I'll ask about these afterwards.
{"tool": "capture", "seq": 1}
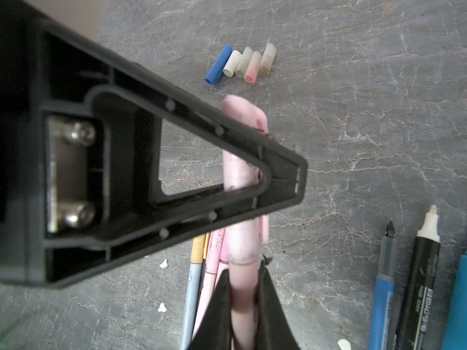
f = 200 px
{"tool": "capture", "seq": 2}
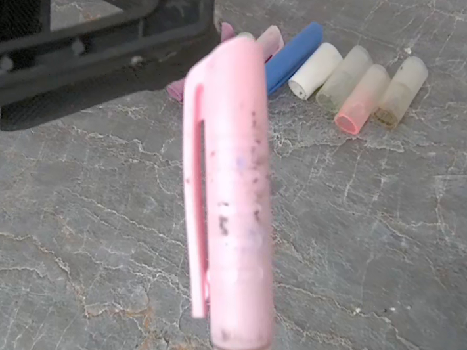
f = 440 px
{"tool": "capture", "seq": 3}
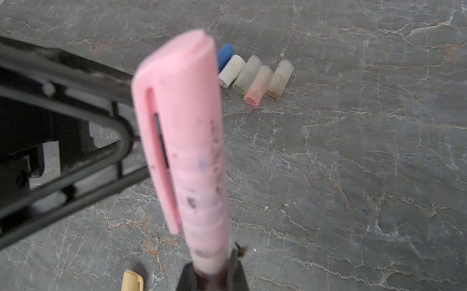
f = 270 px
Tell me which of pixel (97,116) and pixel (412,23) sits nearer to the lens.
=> pixel (97,116)
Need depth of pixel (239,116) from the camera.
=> around 266 mm
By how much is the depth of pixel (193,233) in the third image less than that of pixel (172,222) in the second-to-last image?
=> 178 mm
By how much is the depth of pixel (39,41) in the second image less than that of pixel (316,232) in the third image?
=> 114 mm
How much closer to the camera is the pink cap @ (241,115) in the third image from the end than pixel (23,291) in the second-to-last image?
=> 196 mm
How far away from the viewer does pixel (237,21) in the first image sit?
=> around 307 mm
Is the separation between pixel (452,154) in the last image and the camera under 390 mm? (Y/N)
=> Y
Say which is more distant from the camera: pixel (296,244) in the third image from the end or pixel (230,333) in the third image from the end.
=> pixel (296,244) in the third image from the end
